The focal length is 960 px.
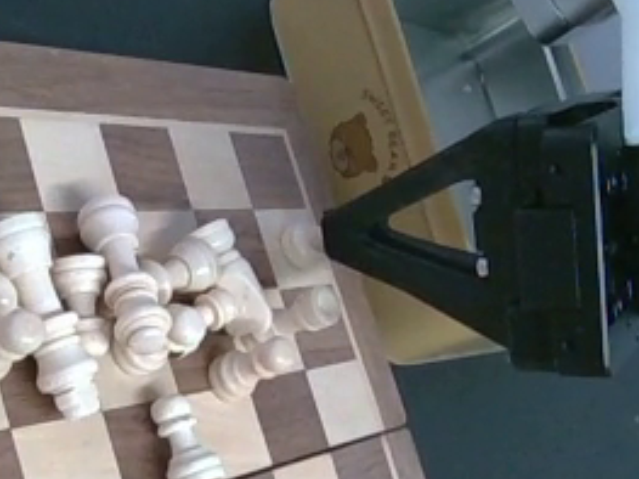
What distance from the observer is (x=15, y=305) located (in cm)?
23.3

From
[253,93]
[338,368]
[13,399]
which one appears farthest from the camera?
[253,93]

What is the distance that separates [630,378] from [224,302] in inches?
15.18

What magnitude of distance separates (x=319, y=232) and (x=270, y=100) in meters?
0.063

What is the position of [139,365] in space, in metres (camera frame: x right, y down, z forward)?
(-0.051, 0.036, 0.264)

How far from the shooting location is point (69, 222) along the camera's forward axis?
27.3 cm

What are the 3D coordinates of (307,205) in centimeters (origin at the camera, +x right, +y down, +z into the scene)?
(-0.6, -1.2, 36.7)

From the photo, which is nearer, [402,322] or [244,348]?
[244,348]

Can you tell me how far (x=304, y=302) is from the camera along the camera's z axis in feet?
1.087

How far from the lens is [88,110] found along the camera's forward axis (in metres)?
0.297

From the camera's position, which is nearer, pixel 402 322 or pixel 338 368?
pixel 338 368

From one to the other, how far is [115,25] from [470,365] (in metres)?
0.230

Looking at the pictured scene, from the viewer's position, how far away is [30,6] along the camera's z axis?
32.9 cm

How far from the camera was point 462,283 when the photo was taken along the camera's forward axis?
0.297 meters

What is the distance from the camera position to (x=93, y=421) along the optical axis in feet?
0.826

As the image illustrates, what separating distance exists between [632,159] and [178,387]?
13.9cm

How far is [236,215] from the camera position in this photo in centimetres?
33.3

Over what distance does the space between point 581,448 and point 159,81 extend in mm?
321

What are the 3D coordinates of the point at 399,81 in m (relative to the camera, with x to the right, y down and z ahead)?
(0.030, -0.062, 0.400)

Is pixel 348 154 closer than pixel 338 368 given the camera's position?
No

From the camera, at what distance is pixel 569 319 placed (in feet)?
0.848

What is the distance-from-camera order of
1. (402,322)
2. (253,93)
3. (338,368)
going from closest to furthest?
(338,368)
(253,93)
(402,322)

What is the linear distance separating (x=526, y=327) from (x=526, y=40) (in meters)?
0.325
